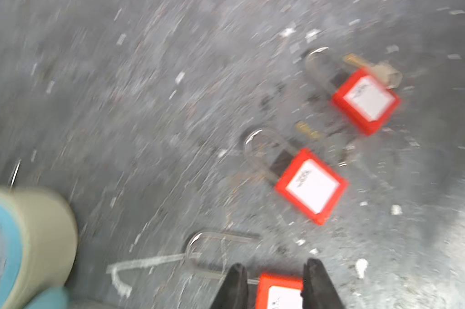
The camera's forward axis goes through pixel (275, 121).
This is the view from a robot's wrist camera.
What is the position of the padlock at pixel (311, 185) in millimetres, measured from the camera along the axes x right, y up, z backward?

(27, -55, -238)

